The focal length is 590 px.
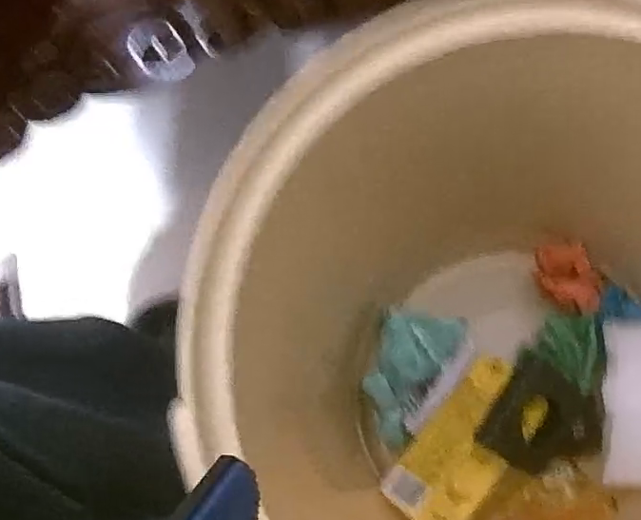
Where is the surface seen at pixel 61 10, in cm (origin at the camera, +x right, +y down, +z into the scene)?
(-9.8, -8.6, 18.1)

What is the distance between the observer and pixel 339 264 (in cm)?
30.3

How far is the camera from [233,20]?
20.0 centimetres

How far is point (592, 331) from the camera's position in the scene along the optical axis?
37.2 cm

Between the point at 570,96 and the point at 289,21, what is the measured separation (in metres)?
0.14

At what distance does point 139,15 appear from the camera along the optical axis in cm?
19.0

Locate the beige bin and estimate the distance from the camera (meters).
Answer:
(338,253), 0.291 meters

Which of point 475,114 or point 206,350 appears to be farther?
point 475,114

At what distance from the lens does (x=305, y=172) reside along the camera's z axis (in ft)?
0.72

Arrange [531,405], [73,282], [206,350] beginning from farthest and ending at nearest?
[73,282] → [531,405] → [206,350]

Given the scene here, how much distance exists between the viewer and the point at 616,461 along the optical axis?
0.31 metres

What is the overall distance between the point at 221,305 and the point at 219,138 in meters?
0.35

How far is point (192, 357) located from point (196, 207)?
338 mm

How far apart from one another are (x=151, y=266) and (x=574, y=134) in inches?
14.09

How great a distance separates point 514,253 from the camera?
414 mm

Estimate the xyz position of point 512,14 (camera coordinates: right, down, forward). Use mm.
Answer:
(69, -96, 204)

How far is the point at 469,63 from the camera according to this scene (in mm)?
222

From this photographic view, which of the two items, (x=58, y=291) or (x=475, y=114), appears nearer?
(x=475, y=114)
